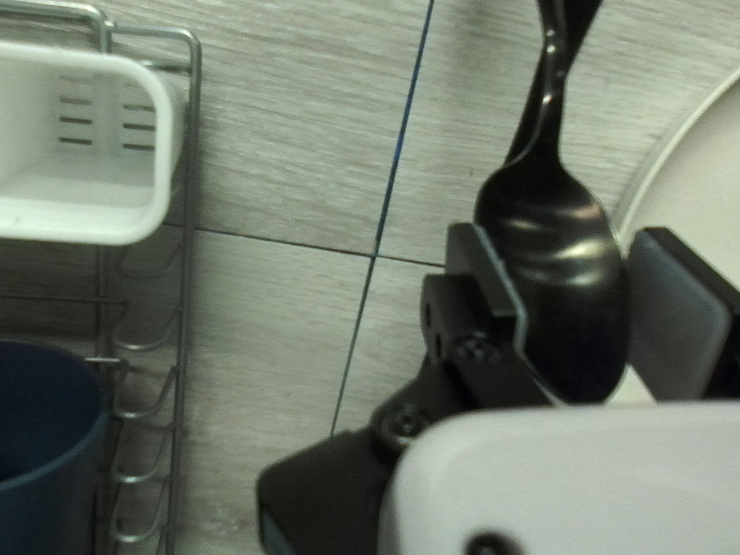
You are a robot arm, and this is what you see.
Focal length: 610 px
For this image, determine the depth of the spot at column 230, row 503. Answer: 292 mm
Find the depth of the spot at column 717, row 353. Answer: 131 mm
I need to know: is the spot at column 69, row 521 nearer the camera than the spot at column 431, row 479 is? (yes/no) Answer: no
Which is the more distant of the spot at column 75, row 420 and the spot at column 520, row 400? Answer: the spot at column 75, row 420
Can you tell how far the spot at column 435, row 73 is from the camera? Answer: 249 mm
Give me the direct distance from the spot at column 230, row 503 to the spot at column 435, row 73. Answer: 215 mm
